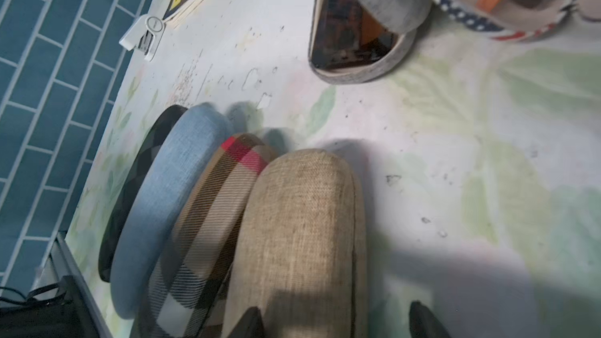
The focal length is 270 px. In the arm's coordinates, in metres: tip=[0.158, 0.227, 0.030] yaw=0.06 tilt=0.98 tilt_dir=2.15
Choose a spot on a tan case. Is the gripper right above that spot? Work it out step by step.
Tan case: at (302, 231)
Where the gripper would land: (337, 317)
Gap right in the image ~ -0.010 m
Gap up in the image ~ 0.027 m
Image right, in the arm's axes = (cos(yaw), sin(yaw)) = (cos(0.06), sin(0.06)) = (0.998, 0.060)
Image up, in the arm's axes = (-sin(yaw), cos(yaw)) = (-0.060, 0.998)
Move = gap right * image right + gap up * image up = -0.010 * (0.998, 0.060) + 0.027 * (-0.060, 0.998) = (-0.012, 0.026) m
Goal = tip + move = (0.158, 0.227) + (-0.012, 0.026) = (0.146, 0.253) m
Distance to move = sqrt((-0.012)**2 + 0.026**2) = 0.029 m
Lined up (within 0.02 m)? 0.029 >= 0.02, so no
